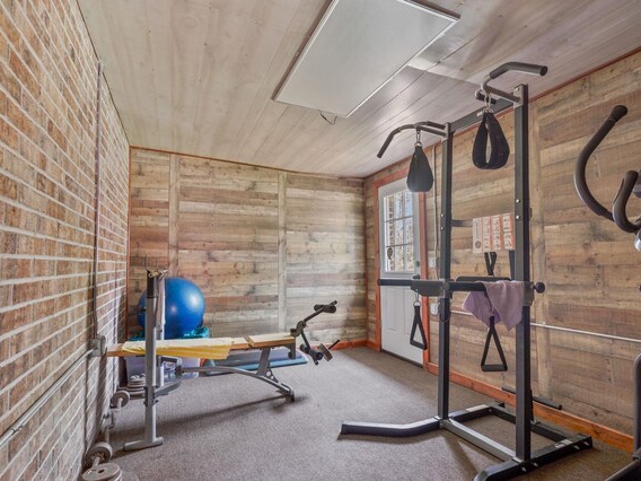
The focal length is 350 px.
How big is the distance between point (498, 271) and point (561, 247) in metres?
0.57

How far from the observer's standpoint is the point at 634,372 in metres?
1.42

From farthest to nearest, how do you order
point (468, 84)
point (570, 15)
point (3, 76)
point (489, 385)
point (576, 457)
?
1. point (489, 385)
2. point (468, 84)
3. point (576, 457)
4. point (570, 15)
5. point (3, 76)

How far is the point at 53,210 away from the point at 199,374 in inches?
102

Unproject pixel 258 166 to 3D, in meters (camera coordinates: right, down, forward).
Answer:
(-0.77, -0.92, 4.38)

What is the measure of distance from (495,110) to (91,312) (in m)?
2.73

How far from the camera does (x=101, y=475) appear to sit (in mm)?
1710

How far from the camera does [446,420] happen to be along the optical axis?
7.89 ft

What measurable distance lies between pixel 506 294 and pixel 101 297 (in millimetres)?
2550

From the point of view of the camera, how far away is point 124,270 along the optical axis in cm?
353

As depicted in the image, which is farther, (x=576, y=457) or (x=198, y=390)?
(x=198, y=390)

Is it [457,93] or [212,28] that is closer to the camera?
[212,28]

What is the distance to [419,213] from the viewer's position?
3896mm

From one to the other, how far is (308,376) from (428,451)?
5.29 feet

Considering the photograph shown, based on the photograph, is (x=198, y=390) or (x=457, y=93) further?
(x=198, y=390)

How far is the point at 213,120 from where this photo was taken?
3026mm

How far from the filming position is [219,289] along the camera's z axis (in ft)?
13.5

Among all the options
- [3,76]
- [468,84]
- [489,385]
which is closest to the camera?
[3,76]

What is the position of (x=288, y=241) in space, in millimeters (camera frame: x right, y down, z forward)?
(-414, 8, 4522)

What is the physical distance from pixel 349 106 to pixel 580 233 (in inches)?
72.0

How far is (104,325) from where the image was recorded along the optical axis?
2.51 meters

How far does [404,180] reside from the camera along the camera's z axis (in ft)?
13.7

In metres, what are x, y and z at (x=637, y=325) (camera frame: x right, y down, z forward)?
(1.88, 0.51, 2.10)
